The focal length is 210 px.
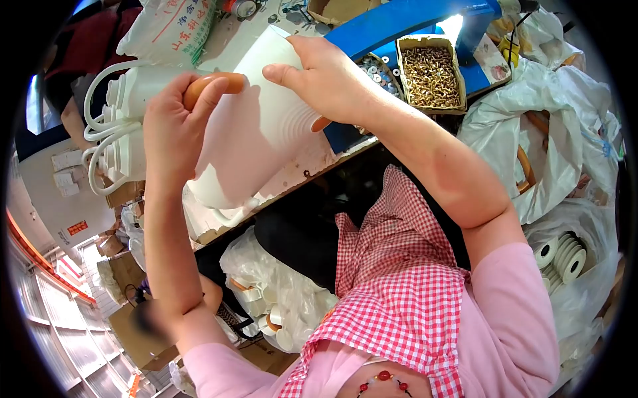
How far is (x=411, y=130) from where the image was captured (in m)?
0.156

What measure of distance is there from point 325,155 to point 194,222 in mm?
706

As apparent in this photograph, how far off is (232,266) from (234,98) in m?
0.622

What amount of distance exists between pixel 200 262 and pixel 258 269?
0.544 metres

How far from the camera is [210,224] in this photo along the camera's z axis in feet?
2.350

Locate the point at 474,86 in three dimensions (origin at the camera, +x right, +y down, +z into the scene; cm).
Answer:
(27.8, -21.6, 23.7)

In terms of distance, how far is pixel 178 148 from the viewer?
14.7 cm

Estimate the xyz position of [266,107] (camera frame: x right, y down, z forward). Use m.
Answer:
(-0.058, -0.109, 0.201)

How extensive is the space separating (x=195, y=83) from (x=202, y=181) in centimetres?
17.2

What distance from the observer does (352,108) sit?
5.91 inches

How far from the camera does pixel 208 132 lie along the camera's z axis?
0.223m

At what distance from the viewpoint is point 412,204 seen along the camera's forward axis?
42.8 cm

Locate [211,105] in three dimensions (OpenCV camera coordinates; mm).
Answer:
(-102, -96, 157)

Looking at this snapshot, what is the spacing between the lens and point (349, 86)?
0.142 meters

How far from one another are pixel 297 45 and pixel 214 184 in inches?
8.85

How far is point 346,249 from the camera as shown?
50.7 centimetres

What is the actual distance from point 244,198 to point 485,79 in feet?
1.632

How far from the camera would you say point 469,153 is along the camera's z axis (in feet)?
0.542
